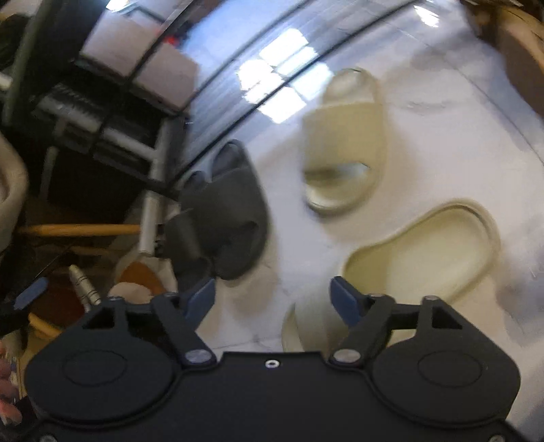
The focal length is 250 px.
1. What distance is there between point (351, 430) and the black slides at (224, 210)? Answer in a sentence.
A straight line from point (351, 430) to the black slides at (224, 210) would be 14.3 inches long.
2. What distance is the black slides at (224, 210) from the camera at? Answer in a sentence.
Relative to the camera, the black slides at (224, 210) sit at a depth of 15.0 inches.
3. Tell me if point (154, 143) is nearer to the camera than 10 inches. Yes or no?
No
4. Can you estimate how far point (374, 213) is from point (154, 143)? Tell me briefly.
The estimated distance from point (374, 213) to point (154, 143) is 24.2 inches.
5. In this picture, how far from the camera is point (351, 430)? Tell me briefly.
The camera's distance to point (351, 430) comes out to 1.3 inches.
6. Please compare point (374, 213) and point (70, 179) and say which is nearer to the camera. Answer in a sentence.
Measured from the camera, the closer of point (374, 213) and point (70, 179) is point (374, 213).
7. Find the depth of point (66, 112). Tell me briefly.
Along the camera's viewing axis, point (66, 112) is 16.0 inches out.
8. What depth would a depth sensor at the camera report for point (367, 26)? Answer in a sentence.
Seen from the camera, point (367, 26) lies at a depth of 12.0 inches.
